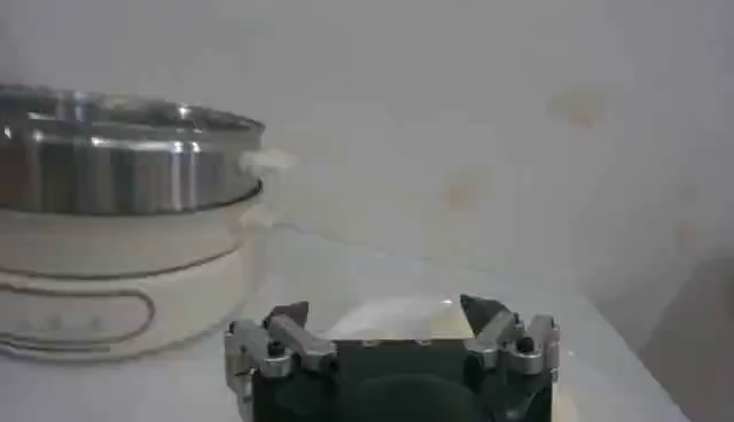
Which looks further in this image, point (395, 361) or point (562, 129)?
point (562, 129)

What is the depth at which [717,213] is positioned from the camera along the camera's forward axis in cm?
63.6

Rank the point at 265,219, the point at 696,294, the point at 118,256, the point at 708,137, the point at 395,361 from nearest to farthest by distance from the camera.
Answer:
the point at 395,361
the point at 118,256
the point at 265,219
the point at 708,137
the point at 696,294

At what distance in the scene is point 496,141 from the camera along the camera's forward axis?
650mm

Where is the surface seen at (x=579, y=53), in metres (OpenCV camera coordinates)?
(0.337, -0.261, 0.593)

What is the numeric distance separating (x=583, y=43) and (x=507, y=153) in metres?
0.203

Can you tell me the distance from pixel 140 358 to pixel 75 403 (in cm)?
6.2

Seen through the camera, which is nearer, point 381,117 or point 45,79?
point 381,117

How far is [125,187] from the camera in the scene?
1.012 ft

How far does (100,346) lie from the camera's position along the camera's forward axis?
1.067 feet

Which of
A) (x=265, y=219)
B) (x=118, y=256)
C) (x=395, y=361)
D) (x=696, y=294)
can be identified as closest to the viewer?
(x=395, y=361)

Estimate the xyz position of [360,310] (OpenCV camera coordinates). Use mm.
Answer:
(-11, 111, 445)

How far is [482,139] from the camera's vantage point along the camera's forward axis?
653mm

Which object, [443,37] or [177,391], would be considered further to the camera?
[443,37]

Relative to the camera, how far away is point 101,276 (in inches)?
12.55

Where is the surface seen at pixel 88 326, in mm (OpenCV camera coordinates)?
(-242, 94, 318)

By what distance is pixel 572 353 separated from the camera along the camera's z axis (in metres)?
0.454

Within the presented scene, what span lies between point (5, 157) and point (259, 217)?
21.2 centimetres

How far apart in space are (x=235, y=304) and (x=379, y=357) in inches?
13.73

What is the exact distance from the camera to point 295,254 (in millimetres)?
654

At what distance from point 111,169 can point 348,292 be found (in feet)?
1.089

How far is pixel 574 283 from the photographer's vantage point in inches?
27.01

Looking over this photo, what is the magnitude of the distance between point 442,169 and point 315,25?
1.093 ft
